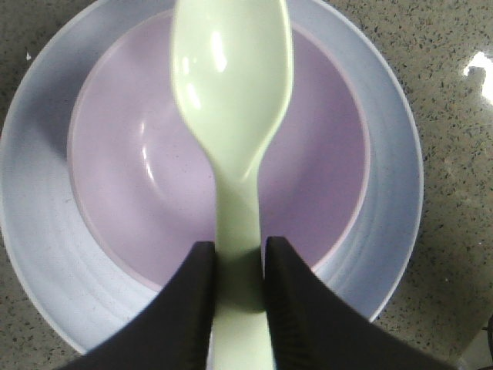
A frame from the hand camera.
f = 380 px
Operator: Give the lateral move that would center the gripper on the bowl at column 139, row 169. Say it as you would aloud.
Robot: Six centimetres to the left.
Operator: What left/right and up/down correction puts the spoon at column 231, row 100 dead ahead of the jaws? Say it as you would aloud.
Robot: Zero centimetres to the left / five centimetres up.
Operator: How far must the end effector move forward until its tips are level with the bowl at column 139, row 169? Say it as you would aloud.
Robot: Ten centimetres.
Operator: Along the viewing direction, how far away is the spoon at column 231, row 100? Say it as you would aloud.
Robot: Thirteen centimetres.
